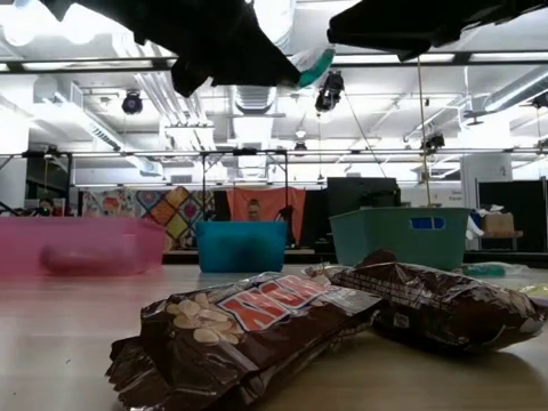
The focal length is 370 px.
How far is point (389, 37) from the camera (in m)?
0.33
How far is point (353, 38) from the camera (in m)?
0.33
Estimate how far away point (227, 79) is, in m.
0.34
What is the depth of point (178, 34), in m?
0.30
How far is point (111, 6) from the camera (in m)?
0.29
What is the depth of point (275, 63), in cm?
32.6
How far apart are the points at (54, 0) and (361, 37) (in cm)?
25.2
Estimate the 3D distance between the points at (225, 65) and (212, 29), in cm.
5.0
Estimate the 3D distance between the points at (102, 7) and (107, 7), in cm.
0.6
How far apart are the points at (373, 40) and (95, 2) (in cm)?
23.5
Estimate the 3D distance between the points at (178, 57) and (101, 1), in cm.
7.2
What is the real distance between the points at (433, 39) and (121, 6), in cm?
28.2
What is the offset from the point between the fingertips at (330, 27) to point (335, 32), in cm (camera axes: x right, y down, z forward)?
0.7, -0.2, 1.3
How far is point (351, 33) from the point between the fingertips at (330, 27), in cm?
2.4
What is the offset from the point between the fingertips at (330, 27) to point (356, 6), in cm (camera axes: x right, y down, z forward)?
1.3, -0.4, -2.7
